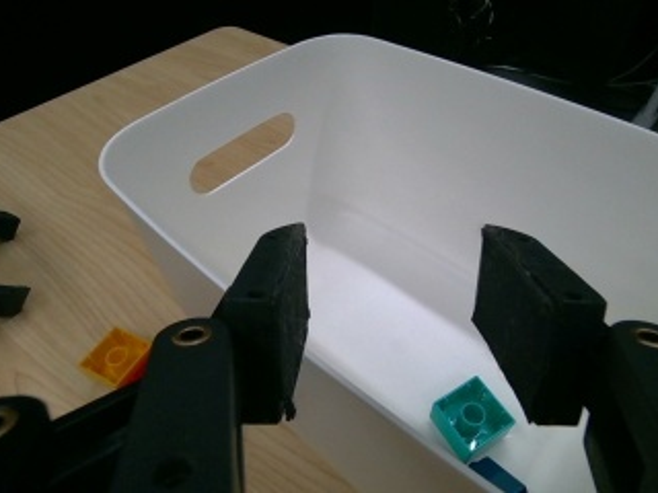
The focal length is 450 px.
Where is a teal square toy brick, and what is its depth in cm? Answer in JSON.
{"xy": [473, 418], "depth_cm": 24.6}
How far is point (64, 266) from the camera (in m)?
0.350
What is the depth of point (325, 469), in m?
0.247
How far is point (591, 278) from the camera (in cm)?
26.1
